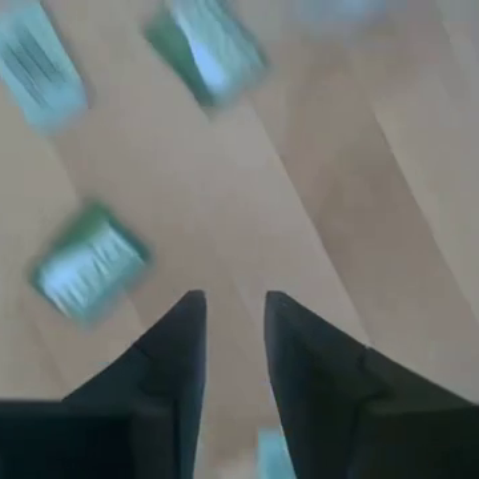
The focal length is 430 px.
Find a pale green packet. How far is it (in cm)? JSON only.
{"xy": [17, 35], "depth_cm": 20.5}
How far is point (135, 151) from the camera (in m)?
0.204
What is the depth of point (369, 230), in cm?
20.1
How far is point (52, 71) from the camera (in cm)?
20.5
